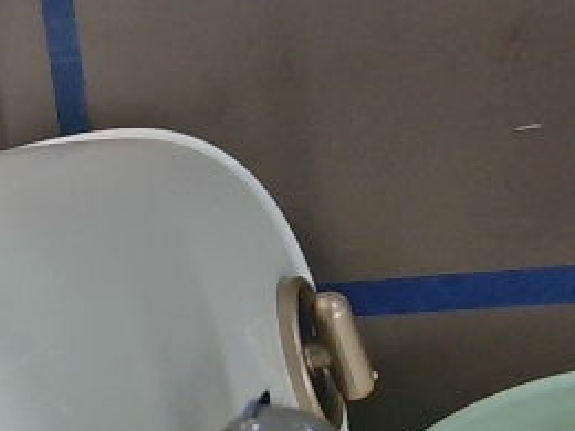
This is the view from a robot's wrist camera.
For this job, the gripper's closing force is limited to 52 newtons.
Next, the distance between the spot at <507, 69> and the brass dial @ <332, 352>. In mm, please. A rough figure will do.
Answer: 90 millimetres.
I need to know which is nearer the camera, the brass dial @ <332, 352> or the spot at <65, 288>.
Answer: The spot at <65, 288>.
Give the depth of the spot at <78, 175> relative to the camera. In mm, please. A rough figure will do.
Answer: 188 millimetres.
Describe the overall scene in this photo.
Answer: A large, smooth, pale object with a brass-coloured fitting sits on a dull brownish-grey surface. Strips of blue tape run across the surface, and the curved edge of a pale green object shows in the bottom right corner. Part of a shiny grey rounded object is visible at the bottom edge.
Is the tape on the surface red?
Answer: No, it is blue
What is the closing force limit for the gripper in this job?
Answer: 52 newtons
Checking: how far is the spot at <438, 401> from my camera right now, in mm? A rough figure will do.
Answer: 287 millimetres.
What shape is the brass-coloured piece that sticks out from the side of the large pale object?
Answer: A short rounded cylinder
